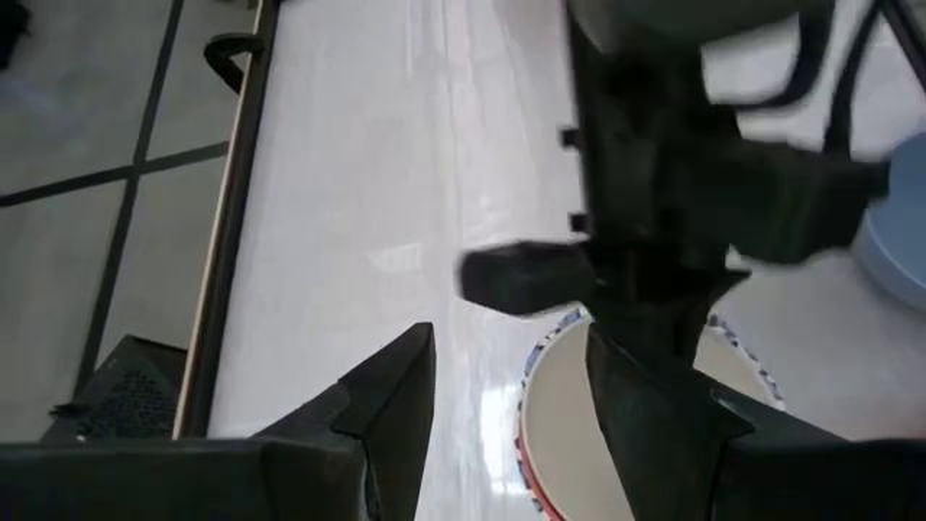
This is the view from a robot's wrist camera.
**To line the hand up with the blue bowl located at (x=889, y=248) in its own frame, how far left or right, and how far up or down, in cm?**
31.8 cm right, then 5.6 cm down

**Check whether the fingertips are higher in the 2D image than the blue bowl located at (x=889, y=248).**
no

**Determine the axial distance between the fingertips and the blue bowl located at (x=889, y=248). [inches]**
9.8 in

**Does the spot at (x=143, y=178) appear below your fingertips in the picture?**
no

